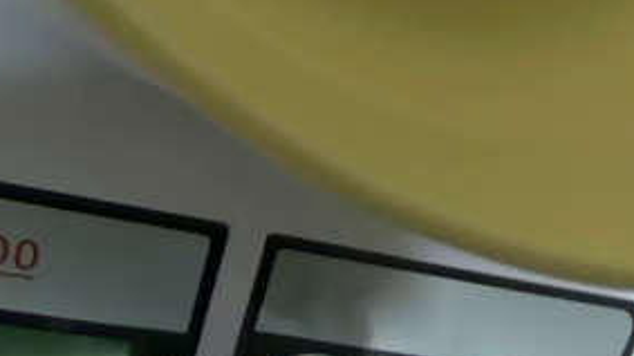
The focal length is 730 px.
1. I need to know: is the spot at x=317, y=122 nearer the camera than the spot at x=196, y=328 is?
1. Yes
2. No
1
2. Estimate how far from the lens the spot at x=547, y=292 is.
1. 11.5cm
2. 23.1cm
1
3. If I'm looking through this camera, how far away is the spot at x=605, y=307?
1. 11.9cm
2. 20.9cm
1
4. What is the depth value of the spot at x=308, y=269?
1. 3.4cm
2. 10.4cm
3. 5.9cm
2
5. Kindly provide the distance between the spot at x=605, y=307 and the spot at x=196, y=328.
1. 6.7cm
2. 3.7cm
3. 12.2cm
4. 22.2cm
1
